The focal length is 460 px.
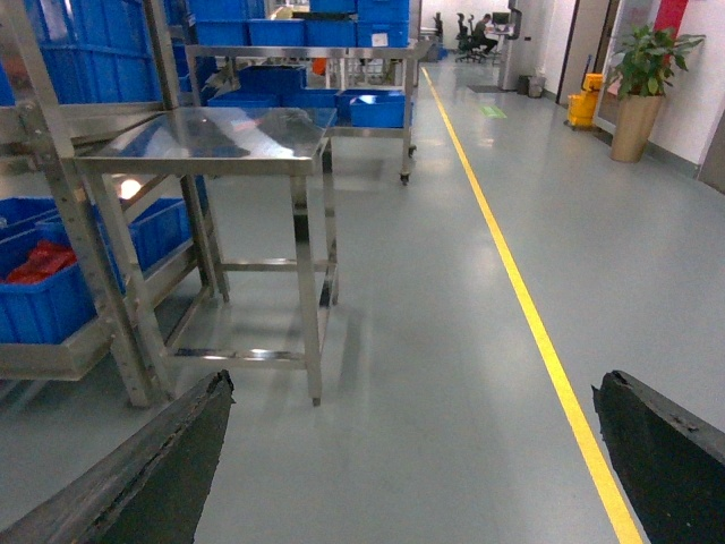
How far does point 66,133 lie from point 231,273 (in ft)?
3.90

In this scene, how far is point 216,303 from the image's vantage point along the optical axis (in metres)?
1.93

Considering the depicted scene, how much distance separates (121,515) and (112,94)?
1567mm

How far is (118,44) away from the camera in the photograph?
133.5 cm

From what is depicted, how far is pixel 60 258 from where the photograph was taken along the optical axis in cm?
140.0

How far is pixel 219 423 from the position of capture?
0.307ft

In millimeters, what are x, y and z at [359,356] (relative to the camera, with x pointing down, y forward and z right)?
(265, 1629, -36)

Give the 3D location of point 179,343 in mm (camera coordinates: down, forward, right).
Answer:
(228, 1680, -703)

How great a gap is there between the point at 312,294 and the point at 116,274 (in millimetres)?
526

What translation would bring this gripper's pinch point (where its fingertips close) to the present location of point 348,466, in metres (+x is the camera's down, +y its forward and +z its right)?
(0.477, 1.130, -0.067)

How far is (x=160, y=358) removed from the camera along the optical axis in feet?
4.40

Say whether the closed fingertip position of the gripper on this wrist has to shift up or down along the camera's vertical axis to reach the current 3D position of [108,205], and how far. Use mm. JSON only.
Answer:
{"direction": "up", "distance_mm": 206}

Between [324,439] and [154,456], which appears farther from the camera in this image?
[324,439]

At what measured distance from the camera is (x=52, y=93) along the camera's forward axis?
94.7cm

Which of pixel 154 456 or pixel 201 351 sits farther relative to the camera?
pixel 201 351

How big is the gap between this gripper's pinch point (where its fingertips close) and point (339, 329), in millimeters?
1678

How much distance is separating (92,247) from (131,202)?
163 mm

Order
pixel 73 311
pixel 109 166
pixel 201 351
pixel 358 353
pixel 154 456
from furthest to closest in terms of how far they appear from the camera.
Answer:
1. pixel 358 353
2. pixel 201 351
3. pixel 73 311
4. pixel 109 166
5. pixel 154 456

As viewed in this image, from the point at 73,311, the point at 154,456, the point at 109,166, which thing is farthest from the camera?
the point at 73,311

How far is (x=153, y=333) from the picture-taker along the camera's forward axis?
130.2cm

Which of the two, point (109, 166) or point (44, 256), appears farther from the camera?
point (44, 256)

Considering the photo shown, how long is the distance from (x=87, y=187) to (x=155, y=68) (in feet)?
2.01

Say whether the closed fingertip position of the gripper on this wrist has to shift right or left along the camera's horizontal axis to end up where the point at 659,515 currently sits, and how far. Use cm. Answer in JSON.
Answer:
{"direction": "right", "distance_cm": 4.4}

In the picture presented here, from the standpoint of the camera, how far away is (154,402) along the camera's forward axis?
4.638 feet

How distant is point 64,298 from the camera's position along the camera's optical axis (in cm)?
113.8

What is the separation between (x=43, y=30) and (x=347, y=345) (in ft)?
4.18

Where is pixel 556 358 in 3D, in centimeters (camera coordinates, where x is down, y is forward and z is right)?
(27.4, 162.4, 67.0)
